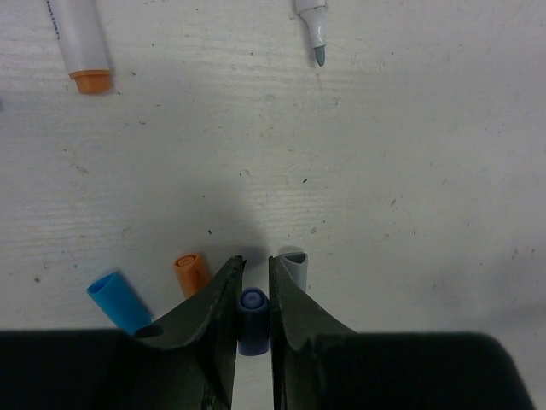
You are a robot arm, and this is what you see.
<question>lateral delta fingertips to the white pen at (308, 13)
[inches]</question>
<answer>right 0.8 in</answer>
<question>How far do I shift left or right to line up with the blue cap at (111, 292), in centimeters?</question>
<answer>left 6.1 cm</answer>
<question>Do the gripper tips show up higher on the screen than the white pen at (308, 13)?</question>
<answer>no</answer>
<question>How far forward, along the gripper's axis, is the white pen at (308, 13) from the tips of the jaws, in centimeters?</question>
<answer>about 5.9 cm</answer>
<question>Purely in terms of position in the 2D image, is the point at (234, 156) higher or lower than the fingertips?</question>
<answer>higher</answer>
